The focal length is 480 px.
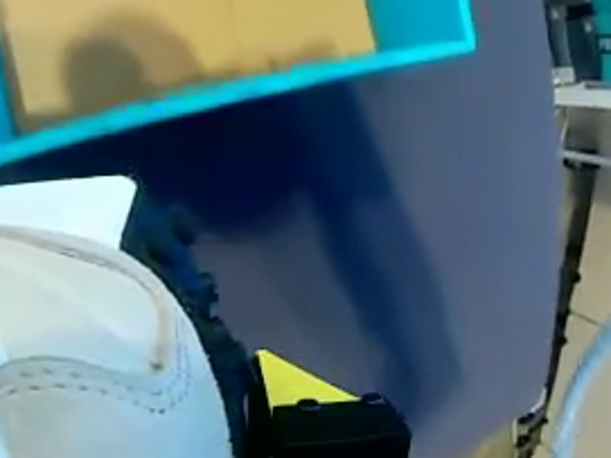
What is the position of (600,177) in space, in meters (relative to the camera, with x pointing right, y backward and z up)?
(1.312, -1.786, 0.183)

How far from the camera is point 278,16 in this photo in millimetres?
407

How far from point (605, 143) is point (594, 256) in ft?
1.58

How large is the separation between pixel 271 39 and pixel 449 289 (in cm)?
37.7

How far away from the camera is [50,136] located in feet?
0.77

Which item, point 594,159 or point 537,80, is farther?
point 594,159

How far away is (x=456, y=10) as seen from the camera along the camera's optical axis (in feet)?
1.12

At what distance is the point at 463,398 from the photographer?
26.37 inches

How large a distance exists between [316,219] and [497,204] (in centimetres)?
26.8

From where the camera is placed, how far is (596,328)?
180.9 cm

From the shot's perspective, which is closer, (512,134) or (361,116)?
(361,116)

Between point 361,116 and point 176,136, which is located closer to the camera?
point 176,136

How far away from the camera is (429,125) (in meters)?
0.51

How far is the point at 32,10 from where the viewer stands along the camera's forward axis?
31.4 cm

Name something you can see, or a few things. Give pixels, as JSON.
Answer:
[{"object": "heel collar", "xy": [71, 391]}]

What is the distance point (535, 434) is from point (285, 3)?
8.528 ft

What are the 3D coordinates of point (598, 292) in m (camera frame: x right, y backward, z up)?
(1.312, -1.805, -0.305)

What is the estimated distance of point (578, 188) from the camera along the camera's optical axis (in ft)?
6.26
